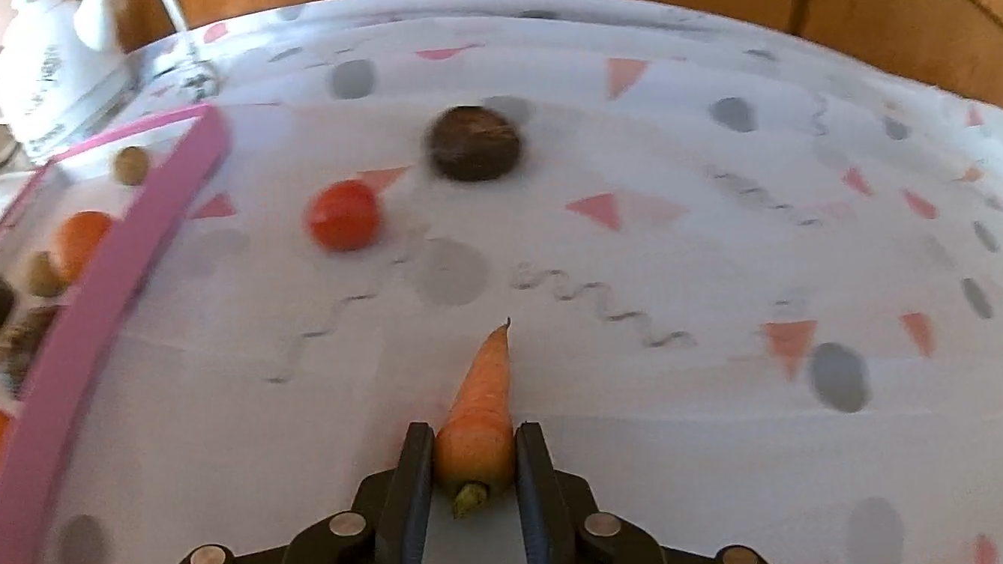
If the small red tomato @ (342, 218) were slid to the elongated orange fruit @ (472, 447), which way would it move in the image, down or up?
=> Down.
Is the dark squat round fruit @ (472, 143) too big across to fit between gripper fingers set to 0.02 metres? (Y/N)
=> Y.
Given the location of the dark squat round fruit @ (472, 143), what camera-frame translation (left/right, up/down, forward/back) would bring the small red tomato @ (342, 218) to it? Roughly is fine.
=> Right 0.05 metres, then up 0.04 metres, then forward 0.02 metres.
quick depth q: does the elongated orange fruit @ (472, 447) need to go farther from the cam or closer to the cam to get to the dark squat round fruit @ (472, 143)?
=> Farther.
